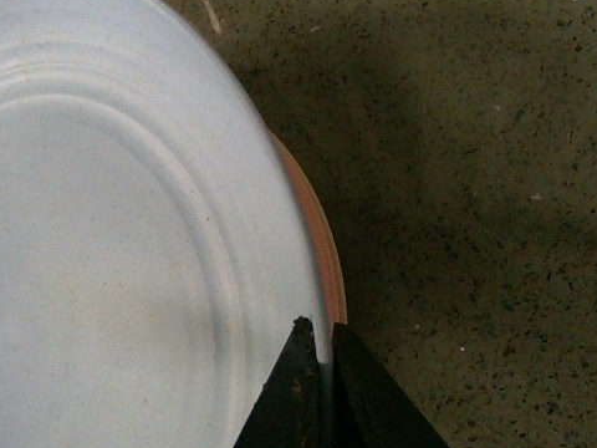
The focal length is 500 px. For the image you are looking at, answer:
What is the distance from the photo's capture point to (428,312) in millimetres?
182

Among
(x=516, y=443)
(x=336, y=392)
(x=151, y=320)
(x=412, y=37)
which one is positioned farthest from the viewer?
(x=412, y=37)

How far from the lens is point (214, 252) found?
127mm

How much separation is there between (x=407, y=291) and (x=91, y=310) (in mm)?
111

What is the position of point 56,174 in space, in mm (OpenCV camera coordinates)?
(-73, -15, 146)

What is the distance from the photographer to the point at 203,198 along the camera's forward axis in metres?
0.13

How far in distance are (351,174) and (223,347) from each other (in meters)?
0.10

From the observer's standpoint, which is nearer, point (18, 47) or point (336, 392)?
point (336, 392)

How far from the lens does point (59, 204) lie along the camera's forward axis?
14.3cm

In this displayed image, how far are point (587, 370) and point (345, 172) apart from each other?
10.9cm

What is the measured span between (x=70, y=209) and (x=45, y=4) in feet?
0.20

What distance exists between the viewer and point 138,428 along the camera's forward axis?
0.421 ft

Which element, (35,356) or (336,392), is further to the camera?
(35,356)

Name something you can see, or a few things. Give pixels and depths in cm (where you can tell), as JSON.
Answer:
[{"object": "light blue plate", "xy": [57, 248], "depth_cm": 14.1}, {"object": "pink plate", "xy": [331, 261]}]

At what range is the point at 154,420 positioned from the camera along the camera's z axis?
0.13m

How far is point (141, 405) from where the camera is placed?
0.423ft

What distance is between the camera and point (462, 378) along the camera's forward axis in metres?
0.17

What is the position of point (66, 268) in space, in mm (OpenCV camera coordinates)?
(-67, 13, 139)
